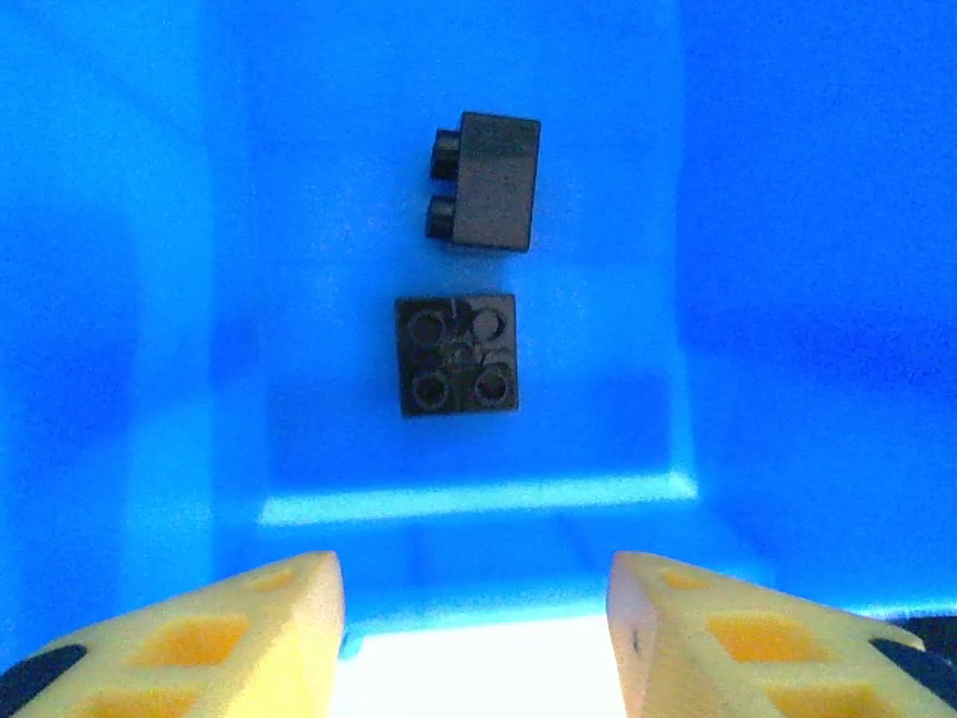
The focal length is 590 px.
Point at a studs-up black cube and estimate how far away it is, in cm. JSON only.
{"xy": [456, 340], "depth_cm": 15.5}
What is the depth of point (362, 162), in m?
0.167
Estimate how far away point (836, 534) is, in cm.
12.7
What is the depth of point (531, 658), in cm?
19.4
